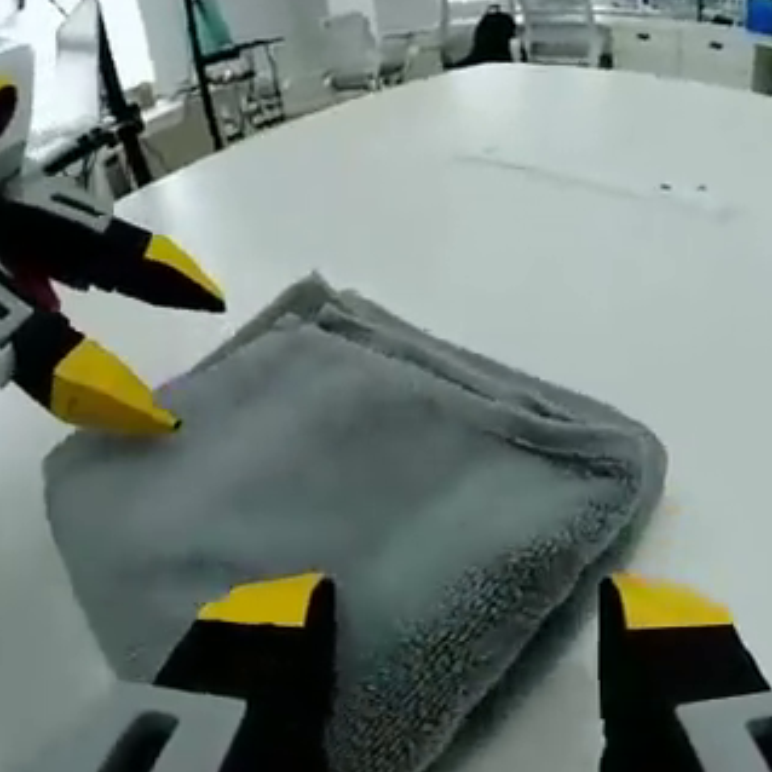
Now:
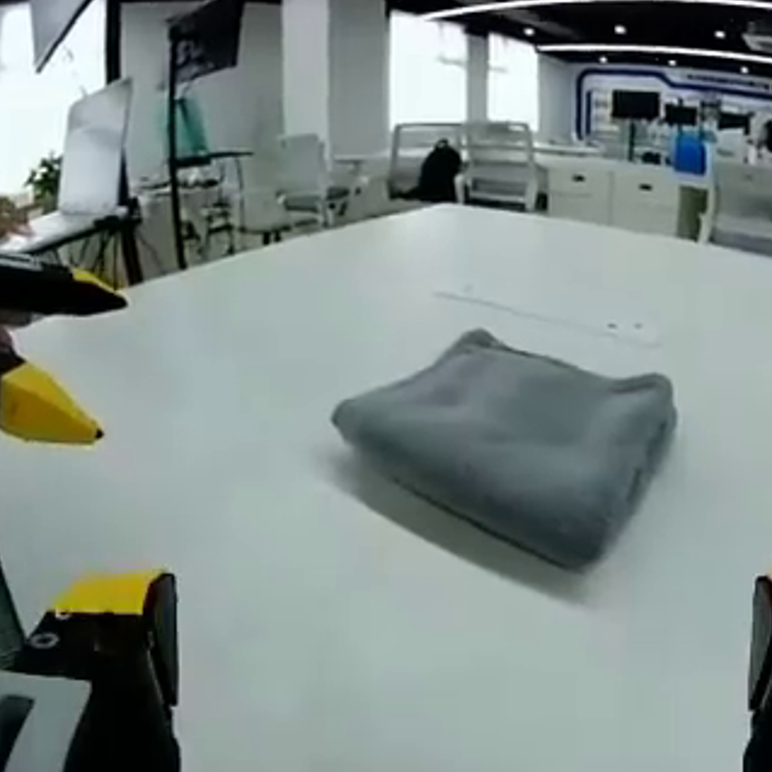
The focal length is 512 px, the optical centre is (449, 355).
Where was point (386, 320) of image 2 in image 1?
[375, 197]
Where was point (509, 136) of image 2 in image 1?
[568, 1]
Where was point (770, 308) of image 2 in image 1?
out of view
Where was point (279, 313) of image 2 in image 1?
[260, 203]
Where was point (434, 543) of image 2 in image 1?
hidden
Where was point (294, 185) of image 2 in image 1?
[341, 65]
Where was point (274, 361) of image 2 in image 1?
[230, 265]
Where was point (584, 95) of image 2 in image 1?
out of view
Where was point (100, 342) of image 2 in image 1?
hidden
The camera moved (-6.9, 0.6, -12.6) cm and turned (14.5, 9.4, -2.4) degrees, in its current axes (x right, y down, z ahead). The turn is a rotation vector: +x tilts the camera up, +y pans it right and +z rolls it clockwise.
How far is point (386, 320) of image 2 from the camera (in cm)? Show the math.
Match in image 1: (375, 197)
Lens distortion: small
With the camera's turn undone = (375, 197) rotated by (-14.5, -9.4, 2.4) degrees = (295, 324)
Disparity in x = 295 - 386 = -91 px
Pixels from centre = 295 - 449 = -154 px
Depth = (focal length * move right - pixels from centre * move ahead) / disparity = (512 * (-6.9) - (-154) * (-12.6)) / (-91) = (-3532.8 - 1940.4) / (-91) = -5473.2 / (-91) = 60.1 cm
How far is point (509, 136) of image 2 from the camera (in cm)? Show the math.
Match in image 1: (568, 1)
Lens distortion: too large to triangulate
Estimated depth ≈ 317.1 cm
